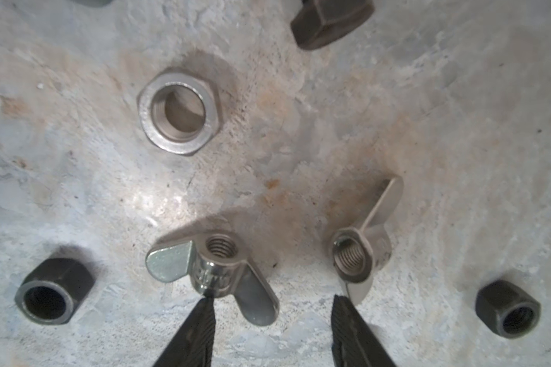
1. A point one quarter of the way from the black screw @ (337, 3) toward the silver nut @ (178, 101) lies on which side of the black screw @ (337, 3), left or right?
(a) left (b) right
(a)
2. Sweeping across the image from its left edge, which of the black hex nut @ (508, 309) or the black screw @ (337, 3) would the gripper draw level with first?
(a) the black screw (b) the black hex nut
(a)
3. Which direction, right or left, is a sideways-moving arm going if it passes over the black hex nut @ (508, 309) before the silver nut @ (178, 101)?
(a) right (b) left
(b)
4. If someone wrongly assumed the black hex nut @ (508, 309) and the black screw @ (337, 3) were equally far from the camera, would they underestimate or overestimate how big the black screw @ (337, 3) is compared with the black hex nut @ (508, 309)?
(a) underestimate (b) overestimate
(b)
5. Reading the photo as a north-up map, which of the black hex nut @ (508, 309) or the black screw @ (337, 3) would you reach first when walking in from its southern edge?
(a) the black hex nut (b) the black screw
(a)
